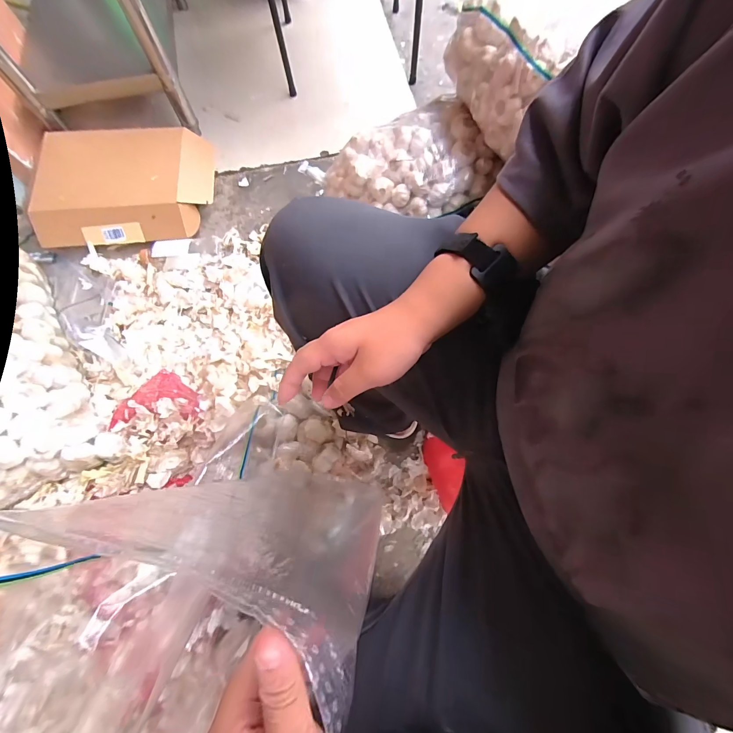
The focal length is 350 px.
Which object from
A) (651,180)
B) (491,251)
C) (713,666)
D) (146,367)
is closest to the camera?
(713,666)

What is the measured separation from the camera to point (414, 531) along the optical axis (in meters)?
0.684

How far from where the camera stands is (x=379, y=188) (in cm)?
74.1

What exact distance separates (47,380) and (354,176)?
729 mm

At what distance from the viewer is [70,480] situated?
2.158ft

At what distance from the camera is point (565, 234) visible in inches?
11.47

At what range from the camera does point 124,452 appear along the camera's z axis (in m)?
0.665

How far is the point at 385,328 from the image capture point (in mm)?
286

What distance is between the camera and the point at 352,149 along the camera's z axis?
30.37 inches

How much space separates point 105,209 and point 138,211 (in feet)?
0.237

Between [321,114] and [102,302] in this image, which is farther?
[321,114]

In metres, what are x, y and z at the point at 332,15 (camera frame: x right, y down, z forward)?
(-0.124, -1.276, 1.269)

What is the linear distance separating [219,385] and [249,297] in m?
0.220

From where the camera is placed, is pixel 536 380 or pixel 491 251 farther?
pixel 491 251

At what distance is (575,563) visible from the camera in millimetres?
194

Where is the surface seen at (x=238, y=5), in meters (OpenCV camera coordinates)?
(-0.464, -1.308, 1.266)

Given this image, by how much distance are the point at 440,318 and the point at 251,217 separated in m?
0.866

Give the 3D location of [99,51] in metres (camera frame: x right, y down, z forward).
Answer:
(-0.869, -1.028, 1.138)

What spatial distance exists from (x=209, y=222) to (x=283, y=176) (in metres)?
0.250

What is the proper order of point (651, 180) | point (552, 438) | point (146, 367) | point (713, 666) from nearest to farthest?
1. point (713, 666)
2. point (651, 180)
3. point (552, 438)
4. point (146, 367)

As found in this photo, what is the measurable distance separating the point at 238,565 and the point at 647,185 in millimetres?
612

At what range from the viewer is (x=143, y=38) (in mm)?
829

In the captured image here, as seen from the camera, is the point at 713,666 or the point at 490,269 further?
the point at 490,269
